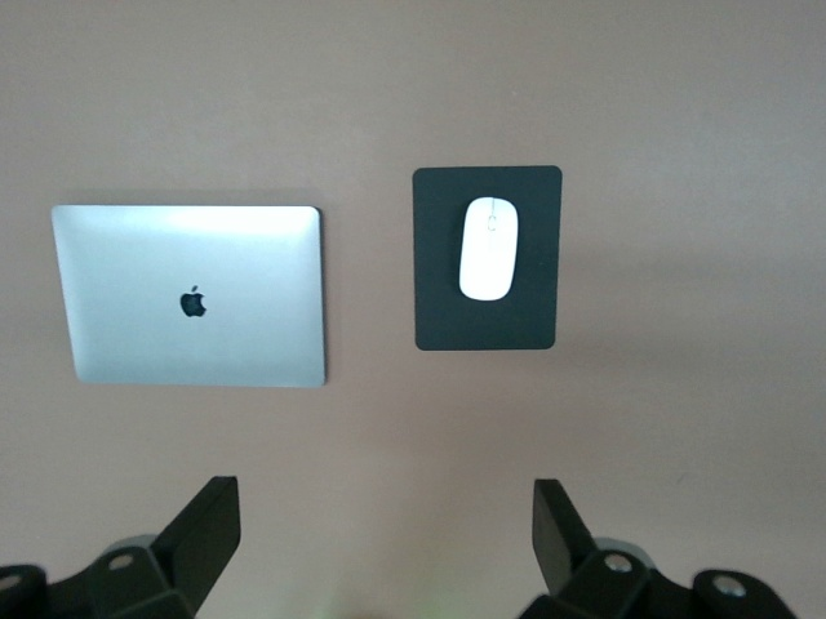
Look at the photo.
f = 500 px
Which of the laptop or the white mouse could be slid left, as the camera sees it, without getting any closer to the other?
The laptop
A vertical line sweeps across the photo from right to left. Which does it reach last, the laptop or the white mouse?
The laptop
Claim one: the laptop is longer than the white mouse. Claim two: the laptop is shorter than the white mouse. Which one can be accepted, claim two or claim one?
Claim one
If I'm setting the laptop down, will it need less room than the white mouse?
No
